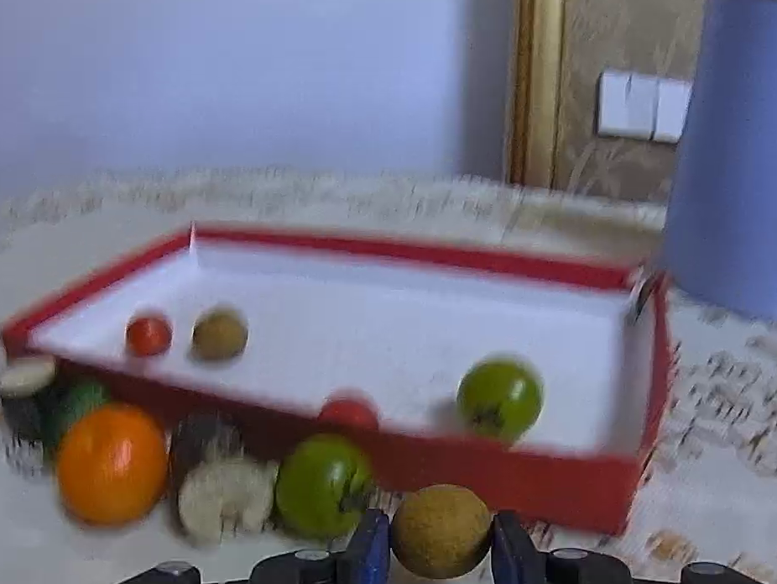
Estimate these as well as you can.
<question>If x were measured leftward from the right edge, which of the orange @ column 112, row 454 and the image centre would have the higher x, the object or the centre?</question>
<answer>The object.</answer>
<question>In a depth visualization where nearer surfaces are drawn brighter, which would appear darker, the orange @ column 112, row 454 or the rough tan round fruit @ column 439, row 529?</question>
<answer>The orange.</answer>
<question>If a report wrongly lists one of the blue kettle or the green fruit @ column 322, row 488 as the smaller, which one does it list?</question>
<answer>The blue kettle.</answer>
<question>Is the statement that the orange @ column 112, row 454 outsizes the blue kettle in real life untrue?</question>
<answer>Yes.</answer>
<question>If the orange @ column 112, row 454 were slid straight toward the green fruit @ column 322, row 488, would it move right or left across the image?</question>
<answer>Right.</answer>
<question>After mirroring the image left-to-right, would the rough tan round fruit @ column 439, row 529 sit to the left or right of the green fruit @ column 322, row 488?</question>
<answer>Left.</answer>
